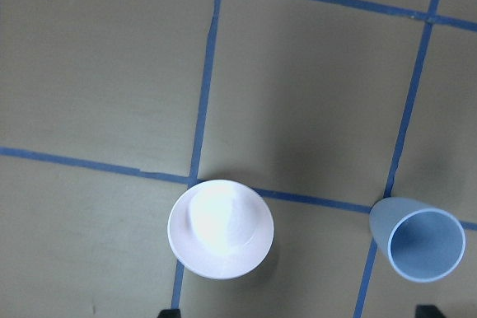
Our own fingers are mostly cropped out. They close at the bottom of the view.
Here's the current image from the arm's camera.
Query: For alignment with the cup at (420, 236), would you move the gripper left or right?
Result: From the hand's current position, the cup at (420, 236) is to the right.
Query: Tell me whether the jaws would still fall short of the cup at (420, 236) once pushed 0.5 metres along their axis.
Result: No.
